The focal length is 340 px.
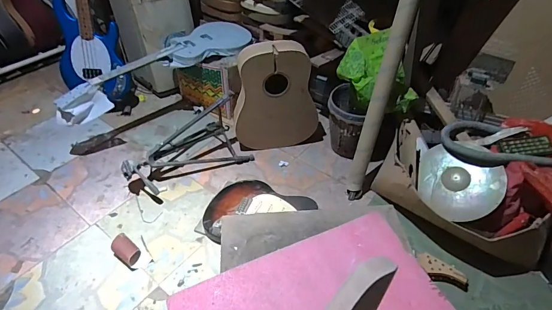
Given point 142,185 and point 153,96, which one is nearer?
point 142,185

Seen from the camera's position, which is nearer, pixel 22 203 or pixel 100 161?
pixel 22 203

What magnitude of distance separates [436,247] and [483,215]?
0.714ft

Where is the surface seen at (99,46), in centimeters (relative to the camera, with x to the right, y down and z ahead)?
(-82.7, -50.7, 157.4)

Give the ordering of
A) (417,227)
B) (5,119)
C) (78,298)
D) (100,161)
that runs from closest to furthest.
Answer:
1. (78,298)
2. (417,227)
3. (100,161)
4. (5,119)

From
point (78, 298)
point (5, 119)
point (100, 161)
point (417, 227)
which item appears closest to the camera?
point (78, 298)

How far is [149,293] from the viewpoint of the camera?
111.5cm

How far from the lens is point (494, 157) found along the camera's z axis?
1.132m

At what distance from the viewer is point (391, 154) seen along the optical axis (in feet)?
4.489

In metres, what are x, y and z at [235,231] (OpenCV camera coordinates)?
(-0.099, 0.186, 0.818)

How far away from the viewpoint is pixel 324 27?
1.555m

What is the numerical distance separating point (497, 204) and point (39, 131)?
1.990m

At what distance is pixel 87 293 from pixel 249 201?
62.4cm

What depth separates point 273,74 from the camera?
1.350 metres

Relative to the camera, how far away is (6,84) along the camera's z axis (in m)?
2.039

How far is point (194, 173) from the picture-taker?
58.39 inches

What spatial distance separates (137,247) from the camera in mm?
1197

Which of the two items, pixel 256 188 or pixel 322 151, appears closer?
pixel 256 188

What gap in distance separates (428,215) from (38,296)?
4.396 ft

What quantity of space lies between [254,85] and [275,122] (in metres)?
0.219

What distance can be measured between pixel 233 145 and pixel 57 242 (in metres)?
0.781

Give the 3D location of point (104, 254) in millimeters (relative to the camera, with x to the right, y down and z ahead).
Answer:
(-622, 359, 1217)

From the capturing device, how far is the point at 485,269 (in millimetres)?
1202
